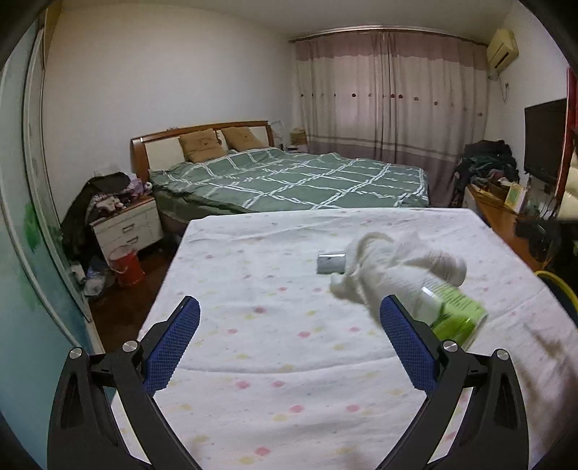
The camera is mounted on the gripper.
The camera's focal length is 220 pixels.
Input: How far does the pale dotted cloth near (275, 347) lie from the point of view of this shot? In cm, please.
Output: 18.5 cm
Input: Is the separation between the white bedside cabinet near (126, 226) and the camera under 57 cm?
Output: nope
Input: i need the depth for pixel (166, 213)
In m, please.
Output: 1.560 m
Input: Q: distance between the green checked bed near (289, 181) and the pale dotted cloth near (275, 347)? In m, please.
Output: 1.330 m
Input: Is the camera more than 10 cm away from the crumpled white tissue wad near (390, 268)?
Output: yep
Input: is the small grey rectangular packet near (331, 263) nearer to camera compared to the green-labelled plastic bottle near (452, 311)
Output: nope
